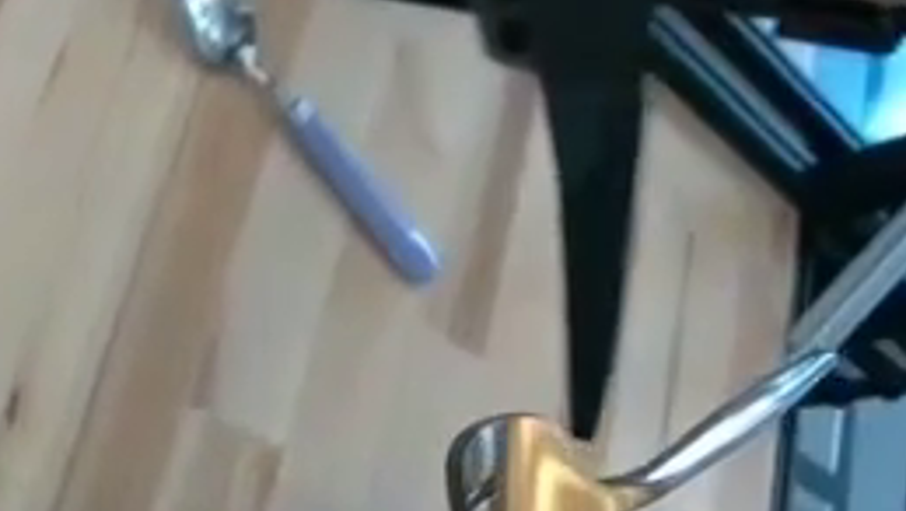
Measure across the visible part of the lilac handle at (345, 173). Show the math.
Actual size ≈ 9.6 cm
Edges: (283, 98), (432, 279)
Apparent size = sqrt((432 - 283)^2 + (279 - 98)^2) = 234 px
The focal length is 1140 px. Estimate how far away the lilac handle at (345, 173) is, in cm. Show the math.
Distance = focal length * actual size / apparent size = 1140 * 9.6 / 234 = 46.8 cm
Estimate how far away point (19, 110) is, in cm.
37.5
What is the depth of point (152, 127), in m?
0.408
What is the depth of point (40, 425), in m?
0.364
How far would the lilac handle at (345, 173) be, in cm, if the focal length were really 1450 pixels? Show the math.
Distance = focal length * actual size / apparent size = 1450 * 9.6 / 234 = 59.5 cm
